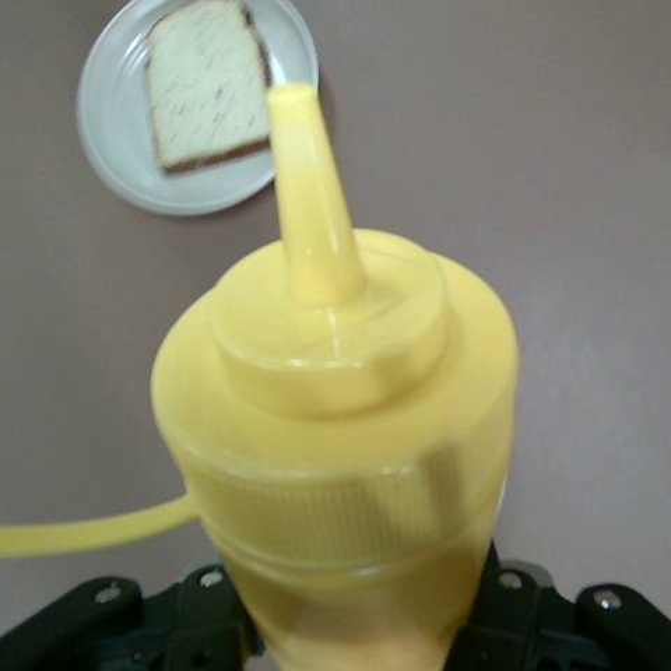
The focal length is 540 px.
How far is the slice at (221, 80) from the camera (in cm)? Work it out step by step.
Physical span: about 10.2 cm
Edges: (149, 91), (271, 74)
Apparent span = sqrt((271 - 149)^2 + (91 - 74)^2) = 123 px
Depth = focal length * physical span / apparent span = 540 * 10.2 / 123 = 44.8 cm
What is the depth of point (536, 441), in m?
0.39
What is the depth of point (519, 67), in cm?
42.4
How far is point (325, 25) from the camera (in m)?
0.45
